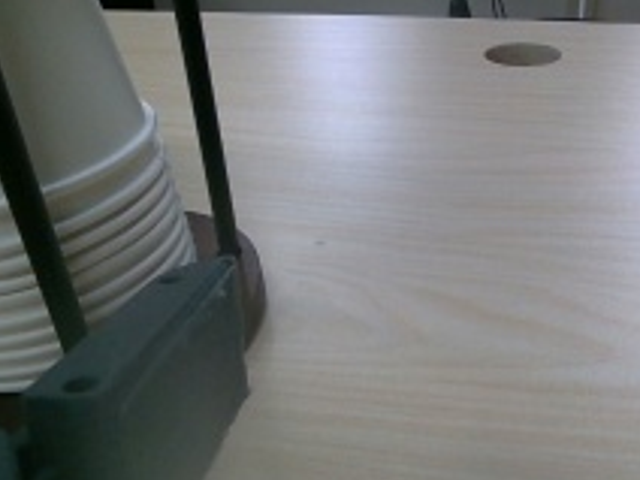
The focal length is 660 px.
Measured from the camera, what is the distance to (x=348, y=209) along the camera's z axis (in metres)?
0.267

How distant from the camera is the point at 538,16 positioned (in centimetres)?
146.7

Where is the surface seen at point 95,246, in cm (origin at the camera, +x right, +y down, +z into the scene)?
(-5.4, 0.2, 17.5)

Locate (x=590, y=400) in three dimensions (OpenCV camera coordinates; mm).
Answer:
(72, 43, 165)

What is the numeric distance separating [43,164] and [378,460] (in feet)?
0.344

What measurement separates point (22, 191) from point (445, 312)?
11.9 centimetres

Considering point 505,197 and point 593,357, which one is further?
point 505,197

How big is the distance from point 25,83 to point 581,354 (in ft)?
0.510

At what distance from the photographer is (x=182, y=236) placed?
0.674 feet

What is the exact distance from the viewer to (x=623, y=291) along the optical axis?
200 millimetres

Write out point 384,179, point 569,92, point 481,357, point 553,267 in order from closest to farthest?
point 481,357 → point 553,267 → point 384,179 → point 569,92

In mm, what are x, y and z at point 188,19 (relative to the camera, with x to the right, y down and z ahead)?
(-35, -60, 189)

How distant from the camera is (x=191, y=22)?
0.190 meters

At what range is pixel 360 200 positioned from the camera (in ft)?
0.894

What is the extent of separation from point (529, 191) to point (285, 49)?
255 millimetres

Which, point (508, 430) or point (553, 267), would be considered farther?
point (553, 267)

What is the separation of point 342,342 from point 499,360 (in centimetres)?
4.8

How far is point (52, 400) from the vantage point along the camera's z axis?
69 mm

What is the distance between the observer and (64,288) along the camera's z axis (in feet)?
0.525

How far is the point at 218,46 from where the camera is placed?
1.581ft

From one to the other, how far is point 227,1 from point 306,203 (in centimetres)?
157.4

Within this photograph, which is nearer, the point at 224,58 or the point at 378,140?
the point at 378,140

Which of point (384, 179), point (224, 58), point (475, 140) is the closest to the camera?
point (384, 179)
